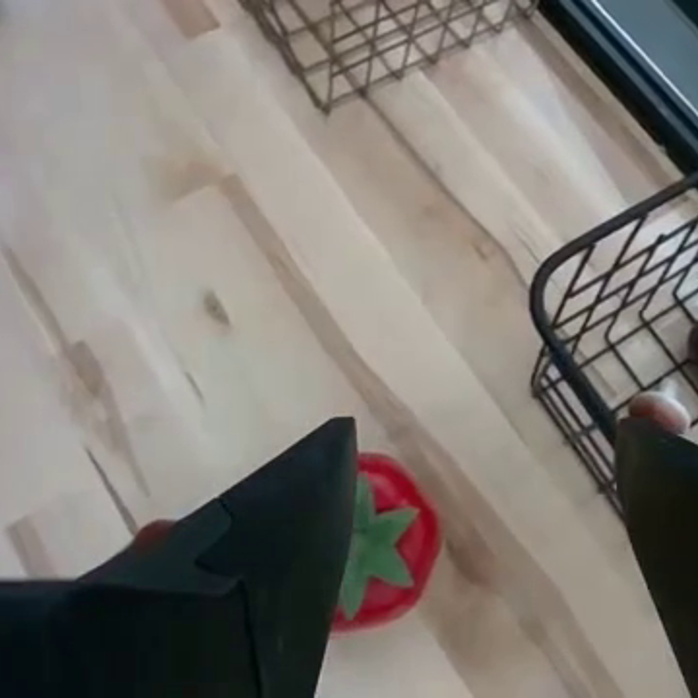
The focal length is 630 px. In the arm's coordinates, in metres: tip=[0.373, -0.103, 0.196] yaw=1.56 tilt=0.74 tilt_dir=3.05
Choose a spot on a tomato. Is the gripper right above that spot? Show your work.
Tomato: pixel (379, 547)
Spot straight below the gripper: (442, 533)
Offset right in the picture ≈ -0.024 m
Offset up in the picture ≈ -0.007 m
Picture right, in the arm's axes = (cos(yaw), sin(yaw)) = (cos(1.56), sin(1.56)) = (0.011, 1.000)
Picture up, in the arm's axes = (-sin(yaw), cos(yaw)) = (-1.000, 0.011)
Move = offset right · picture right + offset up · picture up = -0.024 · (0.011, 1.000) + (-0.007) · (-1.000, 0.011) = (0.007, -0.024) m
Goal = tip + move = (0.373, -0.103) + (0.007, -0.024) = (0.380, -0.127) m
Distance to move = √(0.007² + (-0.024)²) = 0.025 m
Lined up (within 0.02 m)? 0.025 ≥ 0.02, so no
